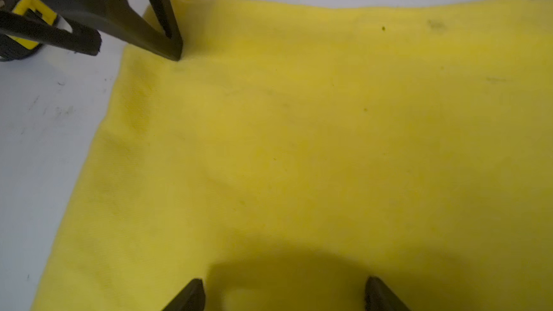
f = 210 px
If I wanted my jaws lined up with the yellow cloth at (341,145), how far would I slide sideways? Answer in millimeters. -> right: 31 millimeters
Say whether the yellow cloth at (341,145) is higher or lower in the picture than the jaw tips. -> higher
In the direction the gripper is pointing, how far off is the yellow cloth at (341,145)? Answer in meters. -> 0.043 meters
